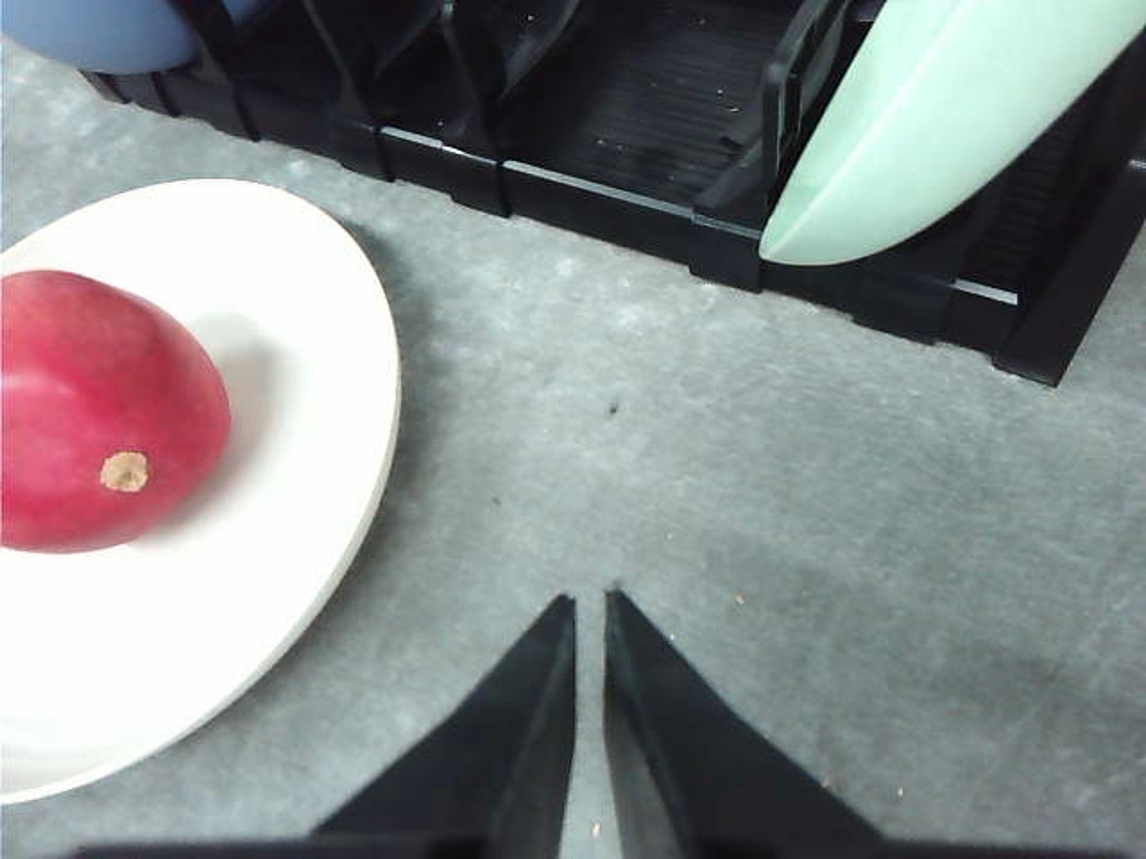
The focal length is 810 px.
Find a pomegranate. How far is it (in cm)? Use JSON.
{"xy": [113, 407], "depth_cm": 20.2}
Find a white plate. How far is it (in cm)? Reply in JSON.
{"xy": [129, 643], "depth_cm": 23.7}
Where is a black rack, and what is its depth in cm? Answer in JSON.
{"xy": [647, 126], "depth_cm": 27.5}
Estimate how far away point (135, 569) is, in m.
0.248
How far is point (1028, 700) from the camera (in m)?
0.181
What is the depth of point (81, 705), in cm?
22.9
